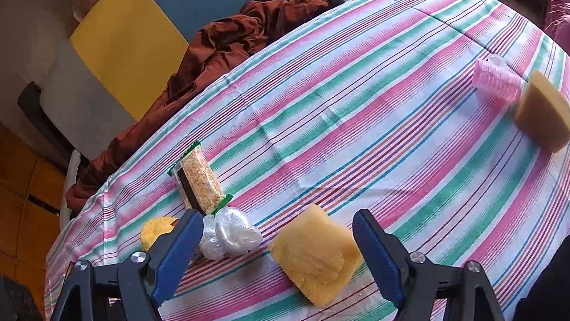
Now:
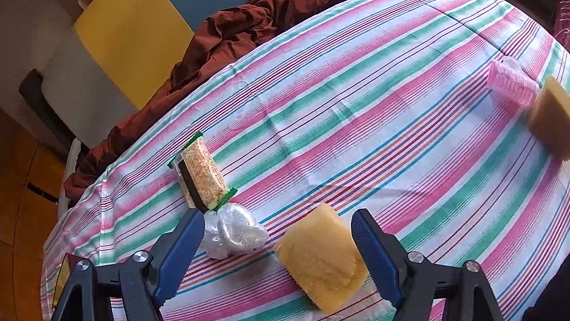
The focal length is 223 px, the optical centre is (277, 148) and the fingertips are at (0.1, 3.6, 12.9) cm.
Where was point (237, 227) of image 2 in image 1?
[234, 228]
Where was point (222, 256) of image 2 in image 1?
[219, 257]
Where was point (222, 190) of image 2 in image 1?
[219, 196]
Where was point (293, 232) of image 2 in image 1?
[285, 233]
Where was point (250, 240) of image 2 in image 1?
[245, 242]
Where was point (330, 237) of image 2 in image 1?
[320, 236]
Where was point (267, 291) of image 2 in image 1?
[263, 289]
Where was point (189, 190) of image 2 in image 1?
[187, 196]
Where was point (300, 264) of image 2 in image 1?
[293, 262]
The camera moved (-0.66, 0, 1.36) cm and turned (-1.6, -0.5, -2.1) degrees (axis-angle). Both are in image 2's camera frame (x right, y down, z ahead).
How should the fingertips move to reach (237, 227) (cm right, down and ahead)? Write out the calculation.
In image 1: (234, 228)
Lens distortion: small
Corrected for the turn = (234, 228) rotated by (1.6, 0.5, 2.1) degrees = (234, 219)
Parallax in y = 219 - 227 = -8 px, too small to triangulate
Depth by eye: about 16.7 cm
Right of the camera: about -3.2 cm
Down from the camera: about 6.2 cm
From the fingertips = (right, down, depth) - fingertips = (-3.2, 6.2, 16.7) - (0.1, 3.6, 12.9) = (-3.3, 2.6, 3.8) cm
If I closed now, would that point be between the fingertips? no
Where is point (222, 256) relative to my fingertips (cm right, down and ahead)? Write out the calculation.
In image 1: (219, 257)
Lens distortion: too large to triangulate
Depth by eye: about 17.2 cm
Right of the camera: about -4.7 cm
Down from the camera: about 9.3 cm
From the fingertips = (right, down, depth) - fingertips = (-4.7, 9.3, 17.2) - (0.1, 3.6, 12.9) = (-4.8, 5.7, 4.3) cm
If I closed now, would that point be between the fingertips? no
